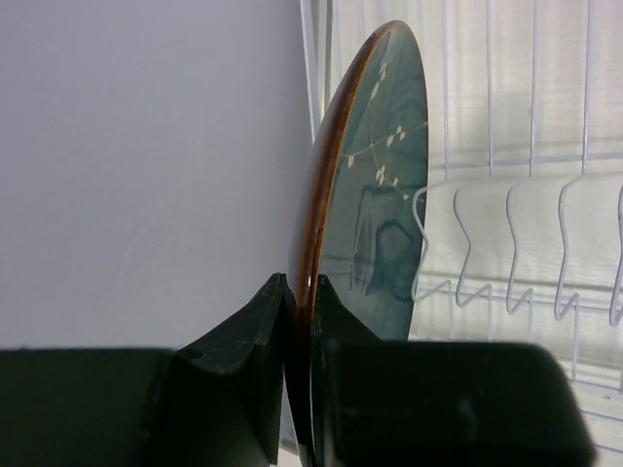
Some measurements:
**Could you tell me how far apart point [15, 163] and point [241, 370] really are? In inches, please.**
9.0 inches

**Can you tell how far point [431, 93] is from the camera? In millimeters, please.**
320 millimeters

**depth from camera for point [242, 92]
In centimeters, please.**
34.2 centimeters

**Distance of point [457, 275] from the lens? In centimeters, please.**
34.1 centimeters

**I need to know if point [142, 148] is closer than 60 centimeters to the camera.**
yes

